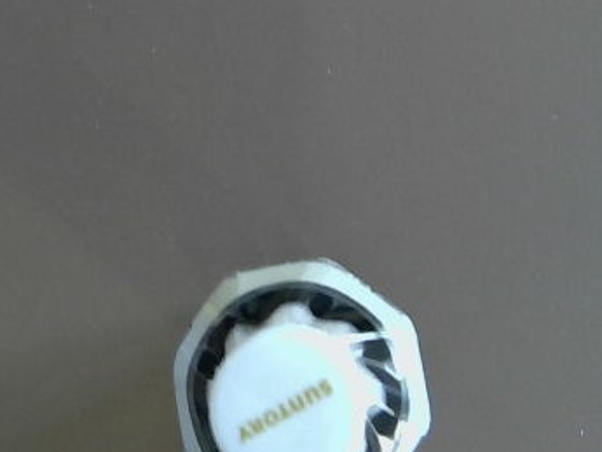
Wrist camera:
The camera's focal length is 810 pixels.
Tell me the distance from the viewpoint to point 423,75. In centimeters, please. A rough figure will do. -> 38
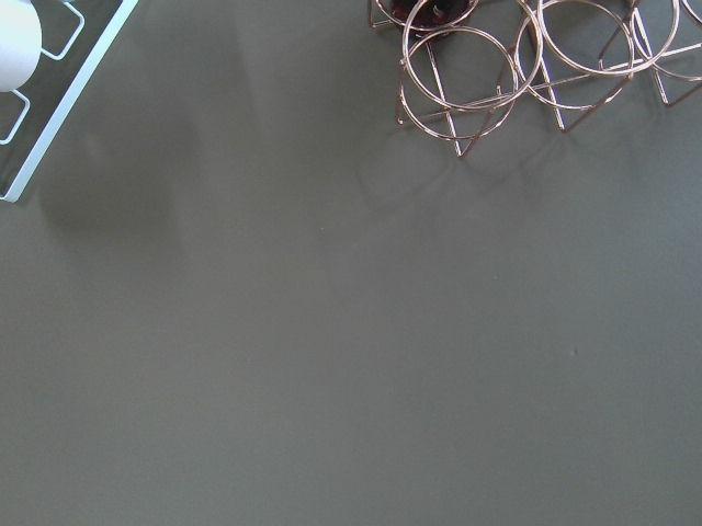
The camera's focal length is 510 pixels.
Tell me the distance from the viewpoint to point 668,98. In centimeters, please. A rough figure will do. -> 43
